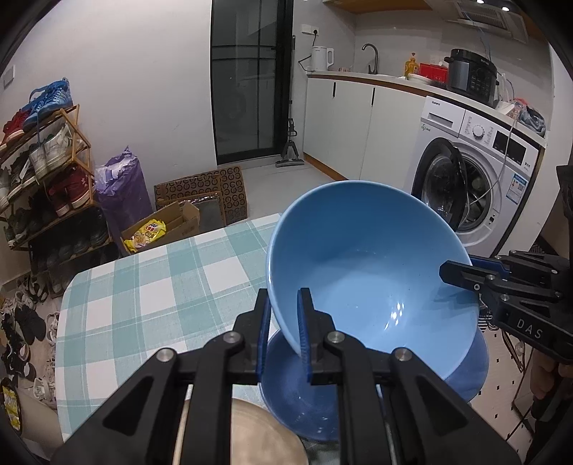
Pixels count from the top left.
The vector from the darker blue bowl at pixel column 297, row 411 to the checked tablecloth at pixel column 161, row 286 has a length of 34.1 centimeters.
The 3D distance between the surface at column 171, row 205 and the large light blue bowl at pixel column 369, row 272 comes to 91.3 centimeters.
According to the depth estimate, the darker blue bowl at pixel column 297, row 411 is 20.6 centimeters from the camera.
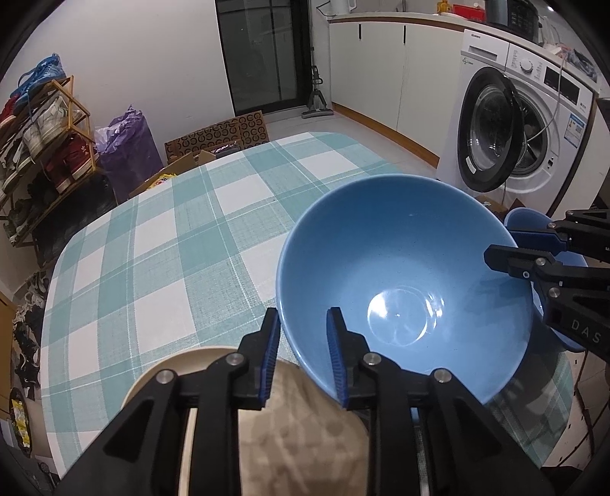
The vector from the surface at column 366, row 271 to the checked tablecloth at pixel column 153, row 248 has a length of 28.0 centimeters.
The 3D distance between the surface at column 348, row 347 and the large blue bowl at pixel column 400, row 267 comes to 13.0 centimeters.
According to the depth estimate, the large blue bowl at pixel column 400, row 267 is 19.4 centimeters from the camera.
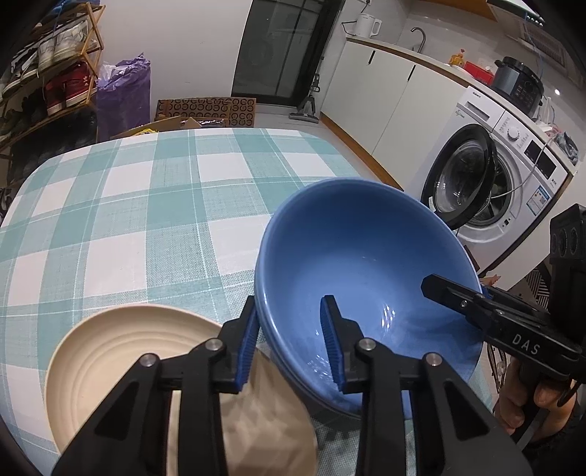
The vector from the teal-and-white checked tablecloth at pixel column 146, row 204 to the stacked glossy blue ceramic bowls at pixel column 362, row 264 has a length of 25.7 centimeters.
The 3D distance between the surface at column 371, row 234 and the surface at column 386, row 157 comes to 135.0 centimeters.
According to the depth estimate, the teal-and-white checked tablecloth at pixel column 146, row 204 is 23.6 centimeters from the camera.
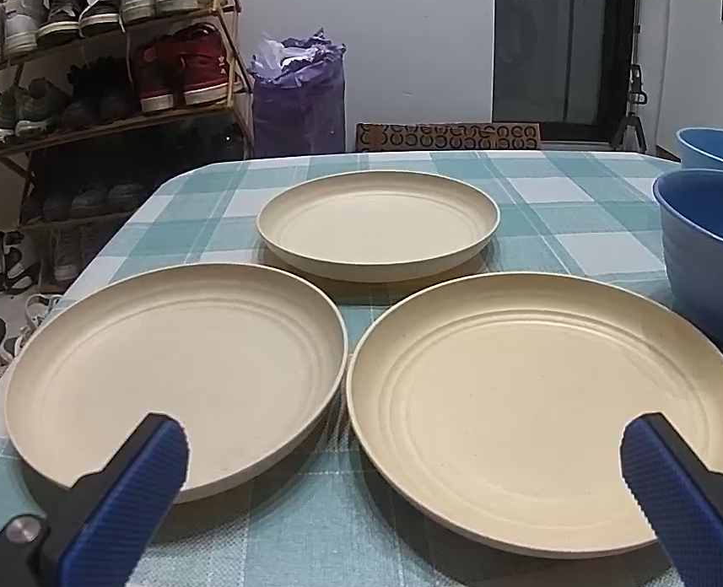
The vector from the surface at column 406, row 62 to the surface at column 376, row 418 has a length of 119.0 centimeters.
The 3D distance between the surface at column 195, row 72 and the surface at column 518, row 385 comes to 99.3 centimeters.
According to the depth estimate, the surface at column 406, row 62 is 122.8 centimeters from the camera.
